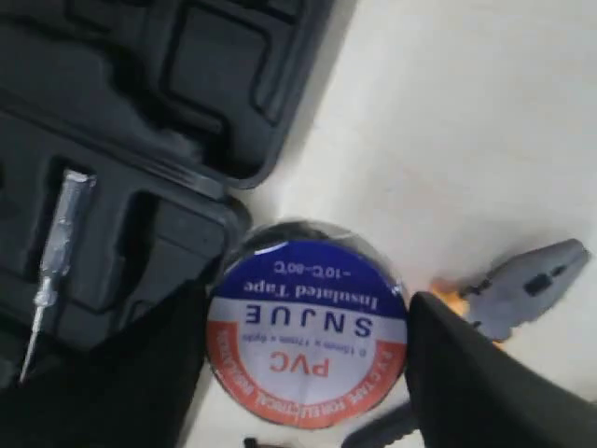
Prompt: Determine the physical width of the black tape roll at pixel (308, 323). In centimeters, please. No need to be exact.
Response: 5 cm

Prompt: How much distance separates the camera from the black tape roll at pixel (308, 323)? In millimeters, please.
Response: Close to 115 mm.

